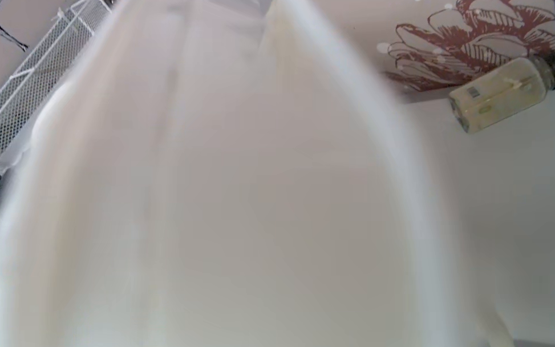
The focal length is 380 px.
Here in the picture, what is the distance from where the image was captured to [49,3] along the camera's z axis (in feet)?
1.826

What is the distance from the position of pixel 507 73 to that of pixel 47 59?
1.955 ft

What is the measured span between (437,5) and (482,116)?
14.5 centimetres

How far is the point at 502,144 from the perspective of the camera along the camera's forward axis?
0.493 metres

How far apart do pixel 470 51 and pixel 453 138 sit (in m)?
0.119

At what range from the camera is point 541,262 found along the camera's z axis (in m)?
0.404

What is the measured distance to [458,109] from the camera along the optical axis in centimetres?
50.7

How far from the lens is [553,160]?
454 millimetres

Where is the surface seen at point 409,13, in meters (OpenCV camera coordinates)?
(0.169, -0.198, 0.547)

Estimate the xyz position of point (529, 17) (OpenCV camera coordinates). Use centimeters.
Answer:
(28.9, -17.1, 50.7)

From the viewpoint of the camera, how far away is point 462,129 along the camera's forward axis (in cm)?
53.1

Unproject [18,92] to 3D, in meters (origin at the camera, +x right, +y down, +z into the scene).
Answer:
(-0.362, -0.106, 0.486)

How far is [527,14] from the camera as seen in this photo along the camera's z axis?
50.5 centimetres

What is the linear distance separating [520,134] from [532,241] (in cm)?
12.8

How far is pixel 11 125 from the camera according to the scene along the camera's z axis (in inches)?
18.88

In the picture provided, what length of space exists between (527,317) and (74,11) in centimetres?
65.6

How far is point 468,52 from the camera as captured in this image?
0.563 meters
